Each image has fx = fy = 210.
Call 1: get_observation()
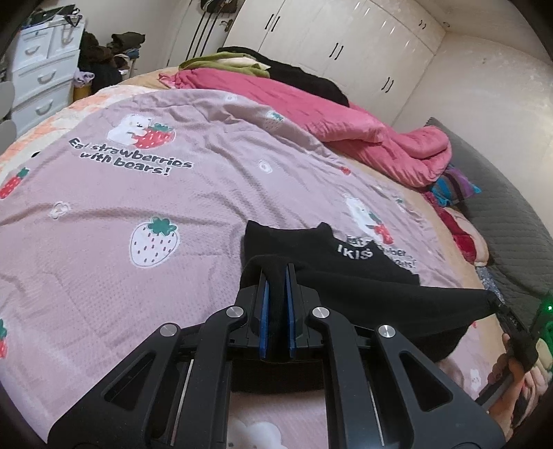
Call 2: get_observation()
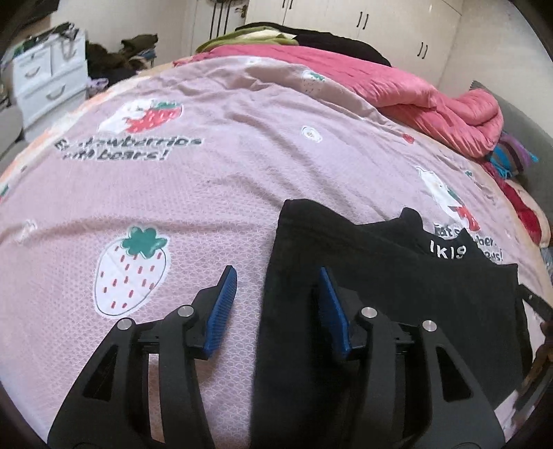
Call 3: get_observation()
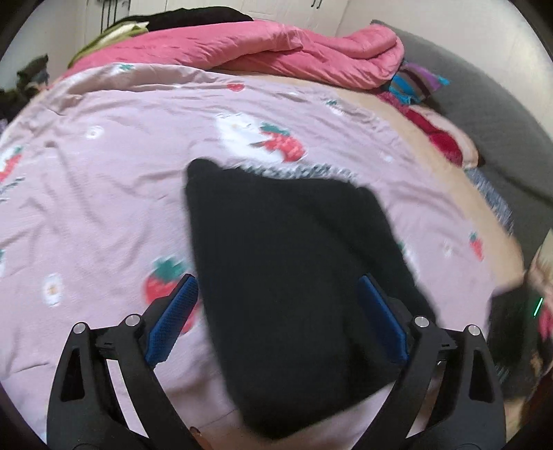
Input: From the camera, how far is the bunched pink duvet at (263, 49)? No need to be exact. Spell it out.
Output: Fifty-seven centimetres.
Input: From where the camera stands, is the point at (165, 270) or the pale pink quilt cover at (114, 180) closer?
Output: The point at (165, 270).
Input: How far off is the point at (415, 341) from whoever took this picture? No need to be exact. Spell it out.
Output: Six centimetres.
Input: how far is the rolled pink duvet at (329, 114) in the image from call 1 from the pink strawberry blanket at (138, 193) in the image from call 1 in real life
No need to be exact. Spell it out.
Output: Seventy-two centimetres.
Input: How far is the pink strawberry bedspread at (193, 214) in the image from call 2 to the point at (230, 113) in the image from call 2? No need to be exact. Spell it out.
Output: Twenty centimetres.
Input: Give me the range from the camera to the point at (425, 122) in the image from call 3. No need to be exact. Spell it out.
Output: Seventy-eight centimetres.
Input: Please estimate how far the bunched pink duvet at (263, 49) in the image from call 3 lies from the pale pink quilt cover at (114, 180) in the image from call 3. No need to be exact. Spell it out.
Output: Sixty-seven centimetres.
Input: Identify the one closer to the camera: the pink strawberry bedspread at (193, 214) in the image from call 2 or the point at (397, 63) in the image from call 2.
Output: The pink strawberry bedspread at (193, 214) in the image from call 2.
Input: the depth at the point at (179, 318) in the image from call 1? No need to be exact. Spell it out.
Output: Eighteen centimetres.
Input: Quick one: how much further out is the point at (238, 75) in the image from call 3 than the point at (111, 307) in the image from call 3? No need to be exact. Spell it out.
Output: Forty-three centimetres.
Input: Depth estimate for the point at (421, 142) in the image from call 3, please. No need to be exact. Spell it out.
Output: Sixty-seven centimetres.
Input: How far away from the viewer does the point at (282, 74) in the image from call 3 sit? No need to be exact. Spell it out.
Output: Sixty-seven centimetres.
